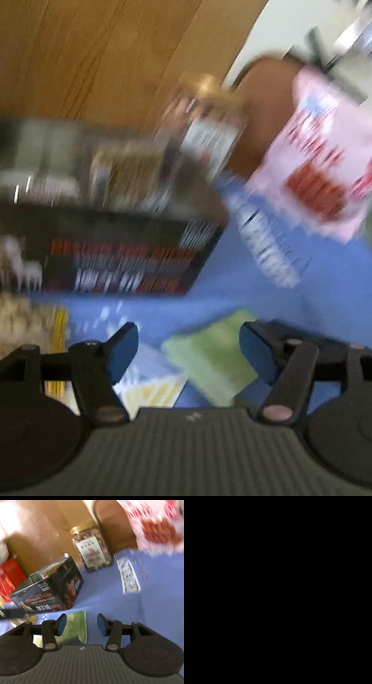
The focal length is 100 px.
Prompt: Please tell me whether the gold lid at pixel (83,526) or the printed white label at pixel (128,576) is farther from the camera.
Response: The gold lid

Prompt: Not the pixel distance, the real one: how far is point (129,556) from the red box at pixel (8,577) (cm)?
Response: 50.5 cm

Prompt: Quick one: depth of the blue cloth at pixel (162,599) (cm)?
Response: 13.0 cm

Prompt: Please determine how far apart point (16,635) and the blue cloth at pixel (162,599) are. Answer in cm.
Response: 17.3 cm

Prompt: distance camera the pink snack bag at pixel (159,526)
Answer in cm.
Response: 19.2 cm

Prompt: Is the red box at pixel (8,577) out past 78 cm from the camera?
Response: No

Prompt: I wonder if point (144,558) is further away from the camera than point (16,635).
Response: Yes

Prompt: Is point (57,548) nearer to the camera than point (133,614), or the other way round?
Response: Point (133,614)

